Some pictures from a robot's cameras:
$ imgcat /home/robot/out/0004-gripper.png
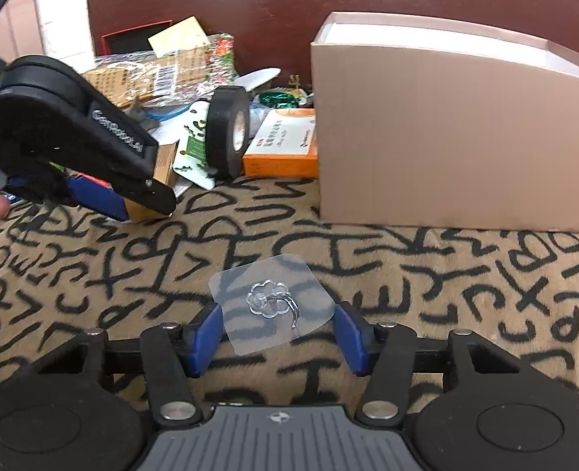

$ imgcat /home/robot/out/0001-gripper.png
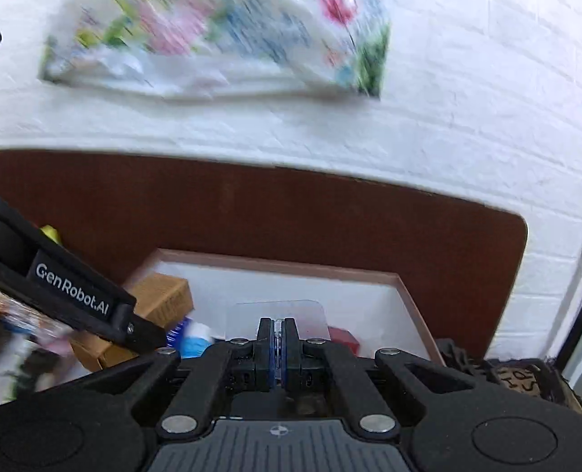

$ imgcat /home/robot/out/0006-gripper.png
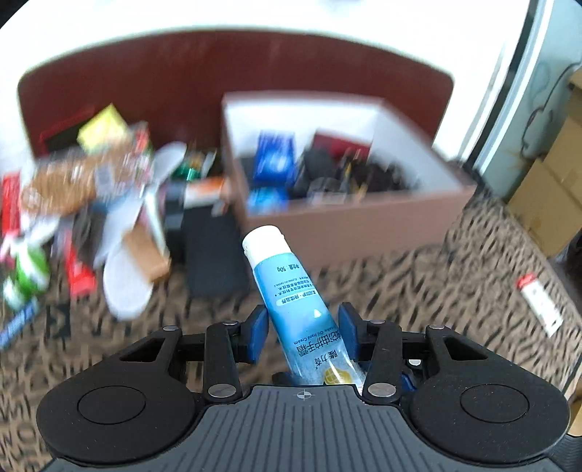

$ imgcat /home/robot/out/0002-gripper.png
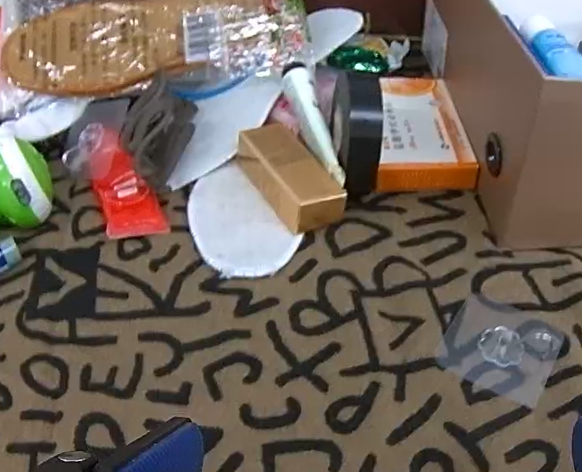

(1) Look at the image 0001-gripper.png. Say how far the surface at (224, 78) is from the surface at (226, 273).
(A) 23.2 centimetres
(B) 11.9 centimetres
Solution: (A) 23.2 centimetres
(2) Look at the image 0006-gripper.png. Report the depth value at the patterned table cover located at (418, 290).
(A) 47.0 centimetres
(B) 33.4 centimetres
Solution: (B) 33.4 centimetres
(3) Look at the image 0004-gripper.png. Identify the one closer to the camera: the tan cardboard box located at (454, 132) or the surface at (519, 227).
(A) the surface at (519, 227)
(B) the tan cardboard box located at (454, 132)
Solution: (B) the tan cardboard box located at (454, 132)
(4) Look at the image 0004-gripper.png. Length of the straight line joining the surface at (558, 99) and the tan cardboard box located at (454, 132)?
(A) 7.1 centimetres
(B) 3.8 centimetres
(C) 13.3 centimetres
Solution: (A) 7.1 centimetres
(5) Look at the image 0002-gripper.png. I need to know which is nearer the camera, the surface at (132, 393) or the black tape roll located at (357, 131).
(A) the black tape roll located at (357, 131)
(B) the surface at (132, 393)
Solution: (B) the surface at (132, 393)
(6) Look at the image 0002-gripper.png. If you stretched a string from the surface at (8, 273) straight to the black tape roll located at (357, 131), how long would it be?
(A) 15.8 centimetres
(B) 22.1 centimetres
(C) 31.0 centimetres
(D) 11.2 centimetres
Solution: (B) 22.1 centimetres
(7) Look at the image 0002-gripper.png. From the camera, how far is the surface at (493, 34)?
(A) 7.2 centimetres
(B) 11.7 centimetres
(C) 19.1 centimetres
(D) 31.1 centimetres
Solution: (D) 31.1 centimetres
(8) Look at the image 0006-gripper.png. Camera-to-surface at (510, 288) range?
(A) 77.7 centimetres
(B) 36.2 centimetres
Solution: (B) 36.2 centimetres
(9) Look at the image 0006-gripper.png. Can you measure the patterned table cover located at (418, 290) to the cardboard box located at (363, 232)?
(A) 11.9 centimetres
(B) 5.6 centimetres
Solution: (A) 11.9 centimetres
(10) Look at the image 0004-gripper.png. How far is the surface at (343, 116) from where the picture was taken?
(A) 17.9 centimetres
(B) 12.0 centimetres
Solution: (A) 17.9 centimetres
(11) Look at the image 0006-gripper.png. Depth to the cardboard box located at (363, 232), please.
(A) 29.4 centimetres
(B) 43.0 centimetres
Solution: (A) 29.4 centimetres
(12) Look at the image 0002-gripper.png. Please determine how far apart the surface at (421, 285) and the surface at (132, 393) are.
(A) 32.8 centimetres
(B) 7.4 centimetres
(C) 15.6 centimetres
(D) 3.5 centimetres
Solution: (C) 15.6 centimetres
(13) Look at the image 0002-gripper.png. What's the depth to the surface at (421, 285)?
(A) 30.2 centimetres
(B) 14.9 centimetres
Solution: (A) 30.2 centimetres
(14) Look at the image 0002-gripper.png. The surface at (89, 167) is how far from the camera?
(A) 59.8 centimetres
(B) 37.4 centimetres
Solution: (B) 37.4 centimetres
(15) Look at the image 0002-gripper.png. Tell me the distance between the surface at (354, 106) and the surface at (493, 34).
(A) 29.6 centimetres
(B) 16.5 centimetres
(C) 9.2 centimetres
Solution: (C) 9.2 centimetres
